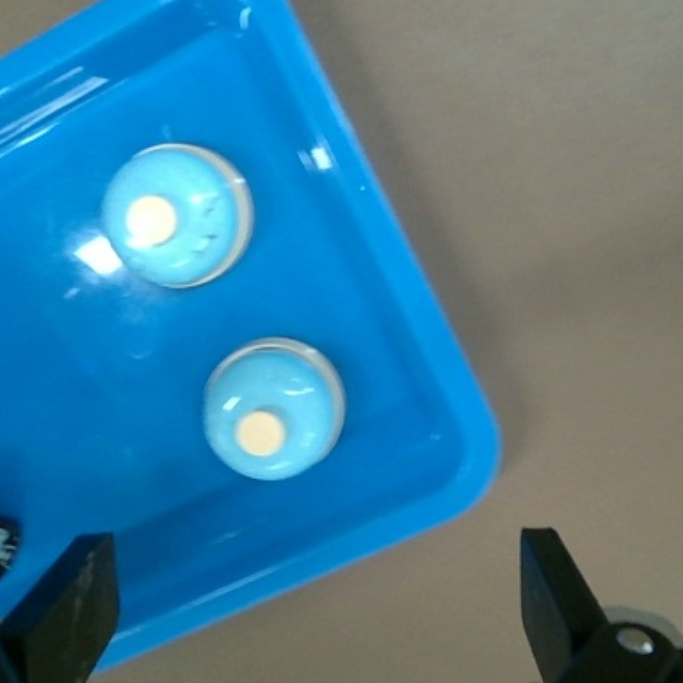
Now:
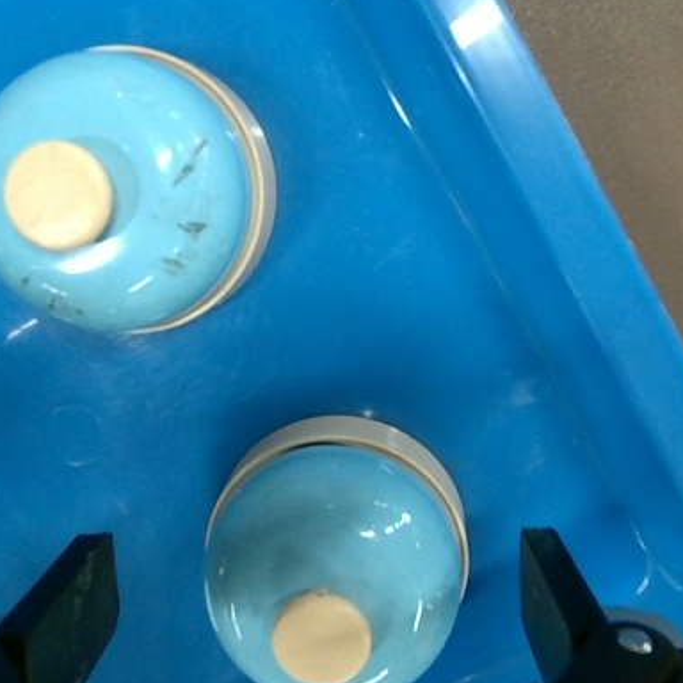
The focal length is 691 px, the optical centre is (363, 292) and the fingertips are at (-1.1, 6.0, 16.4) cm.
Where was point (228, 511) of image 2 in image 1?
[218, 377]
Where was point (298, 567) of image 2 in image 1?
[251, 400]
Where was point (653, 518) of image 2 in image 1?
[430, 398]
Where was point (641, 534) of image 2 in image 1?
[430, 409]
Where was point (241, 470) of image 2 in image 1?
[227, 361]
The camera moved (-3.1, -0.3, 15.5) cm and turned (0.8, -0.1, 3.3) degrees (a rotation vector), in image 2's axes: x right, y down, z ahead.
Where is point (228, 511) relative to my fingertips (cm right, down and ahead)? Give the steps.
In image 1: (218, 377)
Lens distortion: small
With the camera's turn undone = (218, 377) rotated by (-0.8, 0.1, -3.3) degrees = (224, 395)
Shift in y = 395 - 511 = -116 px
Pixels from centre = 395 - 292 = 103 px
Depth = (focal length * move down - pixels from centre * move ahead) / shift = (691 * (-0.3) - 103 * 15.5) / (-116) = (-207.3 - 1596.5) / (-116) = -1803.8 / (-116) = 15.5 cm
Right of the camera = (x - centre x) * depth / focal length = (228 - 363) * 15.5 / 691 = -3.0 cm
Down from the camera = (y - centre y) * depth / focal length = (511 - 292) * 15.5 / 691 = 4.9 cm
From the fingertips = (right, down, depth) - fingertips = (-3.0, 4.9, 15.5) - (-1.1, 6.0, 16.4) = (-1.9, -1.1, -0.9) cm
Between the fingers? maybe
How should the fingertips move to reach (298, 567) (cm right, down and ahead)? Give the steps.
In image 1: (251, 400)
Lens distortion: small
With the camera's turn undone = (251, 400) rotated by (-0.8, 0.1, -3.3) degrees = (259, 416)
Shift in y = 416 - 567 = -151 px
Pixels from centre = 416 - 292 = 124 px
Depth = (focal length * move down - pixels from centre * move ahead) / shift = (691 * (-0.3) - 124 * 15.5) / (-151) = (-207.3 - 1922) / (-151) = -2129.3 / (-151) = 14.1 cm
Right of the camera = (x - centre x) * depth / focal length = (298 - 363) * 14.1 / 691 = -1.3 cm
Down from the camera = (y - centre y) * depth / focal length = (567 - 292) * 14.1 / 691 = 5.6 cm
From the fingertips = (right, down, depth) - fingertips = (-1.3, 5.6, 14.1) - (-1.1, 6.0, 16.4) = (-0.2, -0.4, -2.3) cm
Between the fingers? yes
